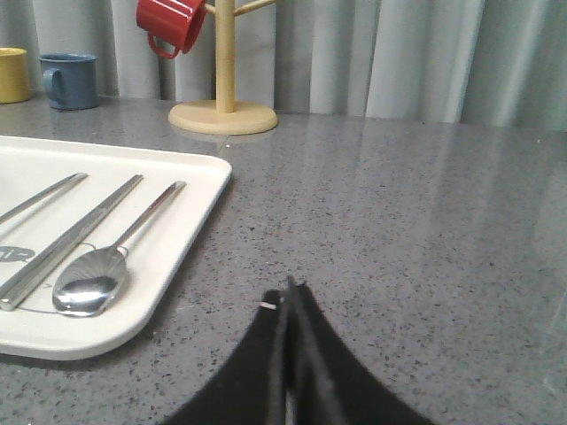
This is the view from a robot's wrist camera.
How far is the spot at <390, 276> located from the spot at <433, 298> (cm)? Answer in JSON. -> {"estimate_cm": 3.0}
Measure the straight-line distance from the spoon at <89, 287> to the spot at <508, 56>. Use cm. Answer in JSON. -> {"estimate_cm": 64.4}
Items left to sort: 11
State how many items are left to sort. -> There are 11 items left to sort.
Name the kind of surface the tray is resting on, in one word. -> Countertop
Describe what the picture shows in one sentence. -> A white tray holding metal cutlery sits on a speckled grey surface, with a red mug hanging on a wooden stand and a blue and a yellow mug in the background.
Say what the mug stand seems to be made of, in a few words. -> Light-coloured wood
